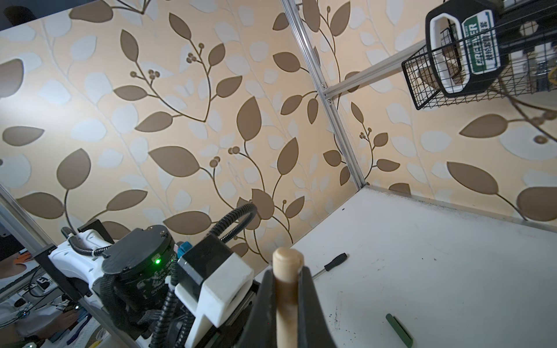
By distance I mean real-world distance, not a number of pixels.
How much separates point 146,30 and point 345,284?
2.994ft

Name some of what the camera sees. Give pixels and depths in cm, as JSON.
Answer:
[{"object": "beige cap", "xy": [288, 264], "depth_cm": 8.4}]

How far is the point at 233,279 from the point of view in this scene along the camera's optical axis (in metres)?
0.132

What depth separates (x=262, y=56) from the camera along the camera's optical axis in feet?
2.423

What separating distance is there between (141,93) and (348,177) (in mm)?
856

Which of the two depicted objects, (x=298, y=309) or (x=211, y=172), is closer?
(x=298, y=309)

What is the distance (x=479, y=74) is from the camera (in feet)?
0.896

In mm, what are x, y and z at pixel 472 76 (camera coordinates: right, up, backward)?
(270, 125, -282)

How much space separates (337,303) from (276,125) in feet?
1.915

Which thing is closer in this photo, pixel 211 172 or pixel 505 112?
pixel 505 112

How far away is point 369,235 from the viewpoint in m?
0.617

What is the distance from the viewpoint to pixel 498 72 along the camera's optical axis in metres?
0.257

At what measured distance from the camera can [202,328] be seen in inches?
5.80

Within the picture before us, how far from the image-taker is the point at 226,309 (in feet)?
0.418

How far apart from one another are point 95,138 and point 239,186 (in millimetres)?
452

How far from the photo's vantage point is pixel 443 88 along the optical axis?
1.057ft

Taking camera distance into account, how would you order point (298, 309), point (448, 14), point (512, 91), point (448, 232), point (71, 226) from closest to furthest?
1. point (298, 309)
2. point (448, 14)
3. point (512, 91)
4. point (448, 232)
5. point (71, 226)

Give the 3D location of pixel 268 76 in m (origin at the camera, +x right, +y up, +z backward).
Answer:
(-0.066, 0.332, -0.753)
